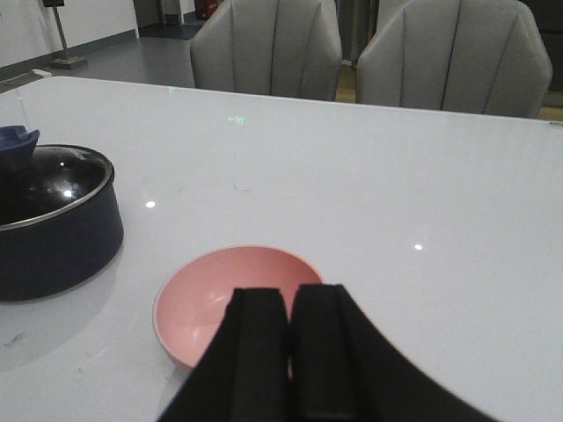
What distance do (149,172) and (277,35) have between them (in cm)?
86.4

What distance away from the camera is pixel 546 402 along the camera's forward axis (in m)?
0.322

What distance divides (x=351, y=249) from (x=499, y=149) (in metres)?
0.360

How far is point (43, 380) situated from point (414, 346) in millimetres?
301

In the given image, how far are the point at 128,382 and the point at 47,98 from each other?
776mm

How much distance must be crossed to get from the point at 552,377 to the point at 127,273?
0.390m

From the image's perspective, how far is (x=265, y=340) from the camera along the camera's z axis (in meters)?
0.090

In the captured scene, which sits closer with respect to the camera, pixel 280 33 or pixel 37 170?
pixel 37 170

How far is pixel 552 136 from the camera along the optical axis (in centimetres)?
72.0

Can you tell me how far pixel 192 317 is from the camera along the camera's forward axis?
14.00 inches

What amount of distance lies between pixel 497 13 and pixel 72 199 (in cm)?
110.5

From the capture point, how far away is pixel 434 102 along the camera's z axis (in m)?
1.219

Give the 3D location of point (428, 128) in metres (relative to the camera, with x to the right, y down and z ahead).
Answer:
(0.262, -0.126, 0.760)

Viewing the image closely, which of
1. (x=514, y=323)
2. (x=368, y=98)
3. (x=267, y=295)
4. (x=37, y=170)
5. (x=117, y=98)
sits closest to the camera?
(x=267, y=295)

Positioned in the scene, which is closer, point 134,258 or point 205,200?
point 134,258

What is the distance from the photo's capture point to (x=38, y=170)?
45.7 cm

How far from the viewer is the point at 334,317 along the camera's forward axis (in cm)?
10.0

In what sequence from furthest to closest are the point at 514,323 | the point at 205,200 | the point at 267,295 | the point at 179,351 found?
the point at 205,200 → the point at 514,323 → the point at 179,351 → the point at 267,295

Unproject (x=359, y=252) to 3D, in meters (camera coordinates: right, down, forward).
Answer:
(0.088, 0.057, 0.474)

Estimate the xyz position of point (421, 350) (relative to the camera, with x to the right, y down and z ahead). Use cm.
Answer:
(11.9, 12.5, 36.3)

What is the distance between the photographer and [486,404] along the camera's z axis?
321 mm

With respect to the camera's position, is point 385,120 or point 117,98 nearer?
point 385,120

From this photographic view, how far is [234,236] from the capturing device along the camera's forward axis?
0.501 metres
